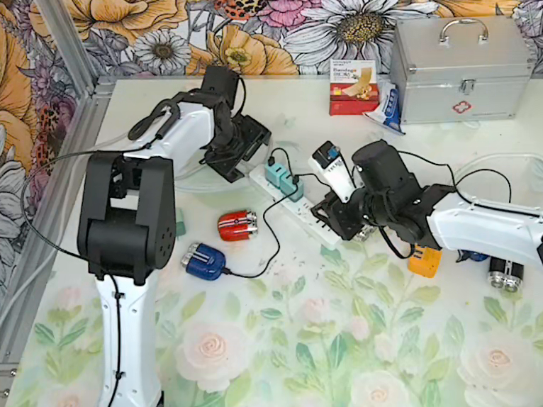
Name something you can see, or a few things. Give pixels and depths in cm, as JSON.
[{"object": "red white bandage box", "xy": [354, 87], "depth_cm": 116.9}, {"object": "teal USB charger", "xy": [277, 176], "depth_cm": 98.8}, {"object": "blue white tissue pack", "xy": [387, 113], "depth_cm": 112.6}]
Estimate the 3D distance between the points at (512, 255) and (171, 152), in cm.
41.3
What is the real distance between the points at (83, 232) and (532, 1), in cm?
96.0
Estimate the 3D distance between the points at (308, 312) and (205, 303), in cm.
17.4
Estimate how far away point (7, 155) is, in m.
0.964
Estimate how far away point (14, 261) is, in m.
0.993
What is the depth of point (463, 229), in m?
0.640
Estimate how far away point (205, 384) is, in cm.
82.5
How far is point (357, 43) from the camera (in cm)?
120.7
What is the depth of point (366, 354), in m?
0.851
